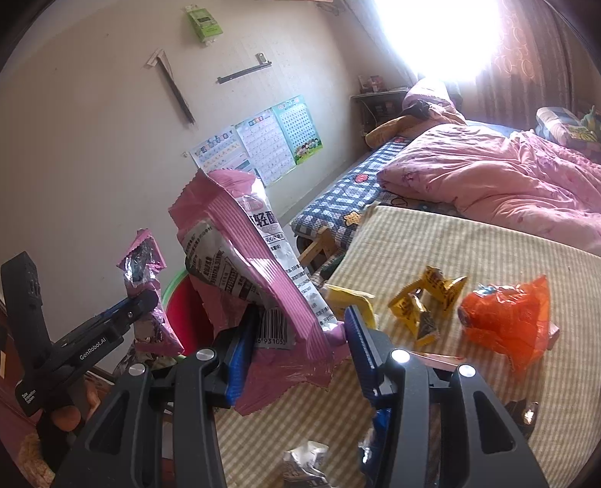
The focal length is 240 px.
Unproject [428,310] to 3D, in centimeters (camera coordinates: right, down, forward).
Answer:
(15.4, 7.8, 24.4)

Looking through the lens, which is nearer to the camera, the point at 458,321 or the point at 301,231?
the point at 458,321

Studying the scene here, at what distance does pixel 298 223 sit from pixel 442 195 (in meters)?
0.648

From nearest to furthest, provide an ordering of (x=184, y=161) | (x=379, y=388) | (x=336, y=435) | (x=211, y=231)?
1. (x=379, y=388)
2. (x=211, y=231)
3. (x=336, y=435)
4. (x=184, y=161)

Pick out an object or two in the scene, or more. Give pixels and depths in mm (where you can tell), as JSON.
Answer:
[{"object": "checked blue mattress", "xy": [338, 195], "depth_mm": 1162}, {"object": "pink snack bag", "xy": [246, 263], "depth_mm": 97}, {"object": "blue packet", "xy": [376, 424]}, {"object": "silver crumpled wrapper", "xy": [304, 466]}, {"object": "striped yellowish mat", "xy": [472, 248], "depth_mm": 277}, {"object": "crumpled orange bag", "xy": [510, 321]}]

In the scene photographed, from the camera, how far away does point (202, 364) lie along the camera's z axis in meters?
0.065

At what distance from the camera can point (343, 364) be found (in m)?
0.235

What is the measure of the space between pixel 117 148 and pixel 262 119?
3.691ft

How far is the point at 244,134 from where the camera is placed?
1.619 m

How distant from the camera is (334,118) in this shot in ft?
7.290

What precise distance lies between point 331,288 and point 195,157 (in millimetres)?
1517

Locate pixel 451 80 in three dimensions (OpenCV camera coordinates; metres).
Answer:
(1.591, -1.768, 1.650)

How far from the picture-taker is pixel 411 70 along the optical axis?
1834 mm

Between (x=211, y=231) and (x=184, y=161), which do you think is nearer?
(x=211, y=231)

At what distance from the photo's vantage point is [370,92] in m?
2.343

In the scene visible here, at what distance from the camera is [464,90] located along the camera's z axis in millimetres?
1644

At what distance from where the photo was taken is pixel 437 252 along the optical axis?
0.298 metres

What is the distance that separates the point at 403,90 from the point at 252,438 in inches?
109.11
